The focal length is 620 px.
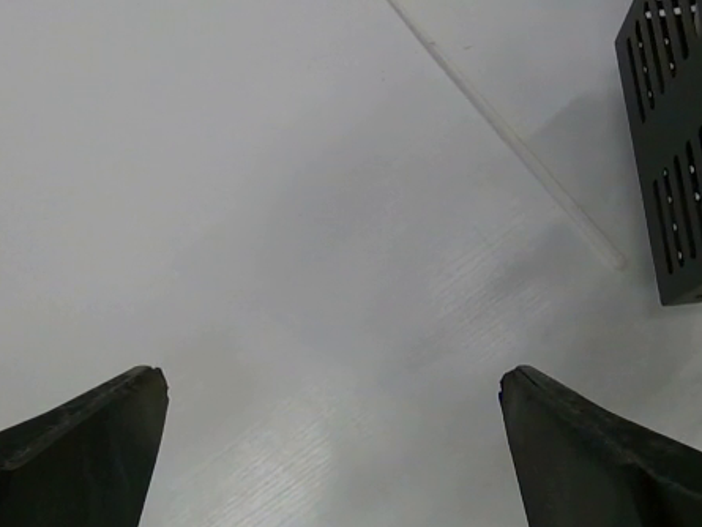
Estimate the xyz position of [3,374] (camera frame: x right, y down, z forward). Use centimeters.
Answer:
(-21.2, 6.8, 37.1)

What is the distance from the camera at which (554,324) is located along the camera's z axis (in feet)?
1.161

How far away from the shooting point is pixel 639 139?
1.070ft

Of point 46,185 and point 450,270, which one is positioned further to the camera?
point 46,185

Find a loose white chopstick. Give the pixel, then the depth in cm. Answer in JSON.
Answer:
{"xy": [502, 127], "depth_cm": 38.9}

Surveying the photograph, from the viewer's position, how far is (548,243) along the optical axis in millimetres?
367

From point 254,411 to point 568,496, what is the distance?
271 mm

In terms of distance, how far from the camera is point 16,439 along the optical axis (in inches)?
3.81

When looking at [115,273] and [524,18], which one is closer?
[115,273]

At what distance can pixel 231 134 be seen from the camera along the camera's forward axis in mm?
401

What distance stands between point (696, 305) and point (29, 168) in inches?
16.59

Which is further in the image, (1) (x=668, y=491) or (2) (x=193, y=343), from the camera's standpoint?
(2) (x=193, y=343)

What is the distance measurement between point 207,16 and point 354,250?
0.632 feet

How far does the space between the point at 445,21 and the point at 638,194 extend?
0.543ft

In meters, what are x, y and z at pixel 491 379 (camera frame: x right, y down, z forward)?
(0.080, 0.066, 0.348)

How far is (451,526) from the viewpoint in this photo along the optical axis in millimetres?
328

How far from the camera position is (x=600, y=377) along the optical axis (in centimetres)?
34.4

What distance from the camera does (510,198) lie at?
0.376 metres
